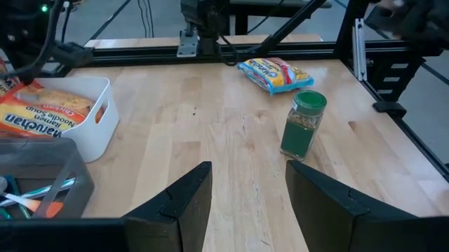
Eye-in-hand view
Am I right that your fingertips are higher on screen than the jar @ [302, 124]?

No.

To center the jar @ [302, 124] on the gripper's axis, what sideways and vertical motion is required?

It's 9.5cm right and 4.9cm down in the gripper's frame.

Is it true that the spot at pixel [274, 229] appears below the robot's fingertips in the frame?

Yes.

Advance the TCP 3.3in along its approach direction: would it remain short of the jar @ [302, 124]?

Yes.

